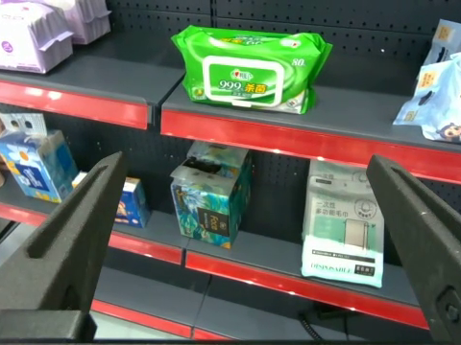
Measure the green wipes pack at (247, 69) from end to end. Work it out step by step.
True span: about 18.6 cm
Edges: (186, 66), (317, 74)
Span in the image = sqrt((317 - 186)^2 + (74 - 66)^2) = 131 px
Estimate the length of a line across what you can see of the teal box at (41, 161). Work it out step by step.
True span: about 15.6 cm
Edges: (15, 177), (67, 147)
Span in the image = sqrt((67 - 15)^2 + (177 - 147)^2) = 60 px
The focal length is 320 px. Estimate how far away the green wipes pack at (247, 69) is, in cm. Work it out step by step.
Distance = focal length * true span / span in the image = 320 * 18.6 / 131 = 45.4 cm
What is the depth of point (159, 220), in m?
0.799
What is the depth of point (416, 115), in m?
0.448
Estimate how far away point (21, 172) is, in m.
0.776
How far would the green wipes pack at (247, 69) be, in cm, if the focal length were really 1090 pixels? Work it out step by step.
Distance = focal length * true span / span in the image = 1090 * 18.6 / 131 = 154.8 cm
